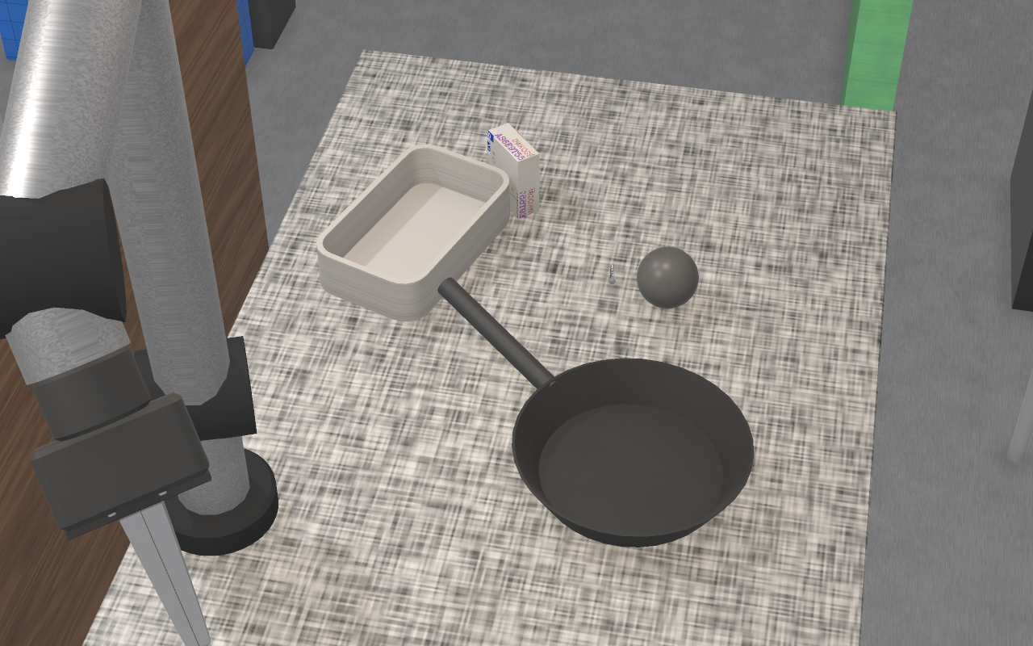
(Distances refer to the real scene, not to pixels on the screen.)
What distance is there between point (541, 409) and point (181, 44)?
707mm

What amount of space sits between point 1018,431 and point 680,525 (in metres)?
1.209

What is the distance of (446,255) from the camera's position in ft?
6.189

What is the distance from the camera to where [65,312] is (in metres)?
1.047

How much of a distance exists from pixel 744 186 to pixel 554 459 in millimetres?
506

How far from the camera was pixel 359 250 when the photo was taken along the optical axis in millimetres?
1969

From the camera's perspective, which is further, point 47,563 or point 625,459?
point 47,563

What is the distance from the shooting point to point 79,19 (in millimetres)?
1083

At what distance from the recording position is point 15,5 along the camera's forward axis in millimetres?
3457

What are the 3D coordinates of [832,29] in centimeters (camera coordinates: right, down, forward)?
(67.4, -62.6, 364.5)

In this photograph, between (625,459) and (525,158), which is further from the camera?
(525,158)

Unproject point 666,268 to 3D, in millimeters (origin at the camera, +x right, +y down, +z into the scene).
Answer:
(163, -59, 1855)

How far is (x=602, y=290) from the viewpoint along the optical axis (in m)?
1.924

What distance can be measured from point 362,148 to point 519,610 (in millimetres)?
733

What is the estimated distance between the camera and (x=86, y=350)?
41.41 inches

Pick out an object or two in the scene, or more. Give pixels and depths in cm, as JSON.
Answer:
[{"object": "box", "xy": [516, 167], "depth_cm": 196.4}, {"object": "ball", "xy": [667, 277], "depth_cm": 185.3}]

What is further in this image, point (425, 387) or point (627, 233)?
point (627, 233)

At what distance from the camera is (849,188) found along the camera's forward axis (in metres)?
2.056
